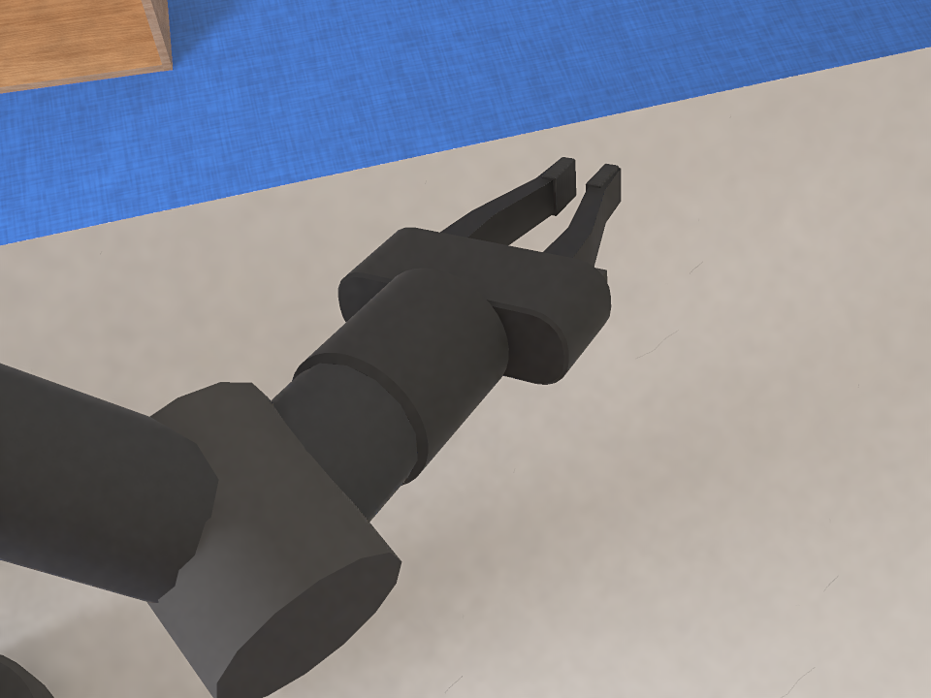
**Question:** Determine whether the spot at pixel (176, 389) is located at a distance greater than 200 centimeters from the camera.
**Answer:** no

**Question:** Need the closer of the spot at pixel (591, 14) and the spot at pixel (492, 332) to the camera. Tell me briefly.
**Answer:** The spot at pixel (492, 332) is closer.

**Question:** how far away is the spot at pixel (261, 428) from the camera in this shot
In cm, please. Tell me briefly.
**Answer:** Estimated at 40.9 centimeters.

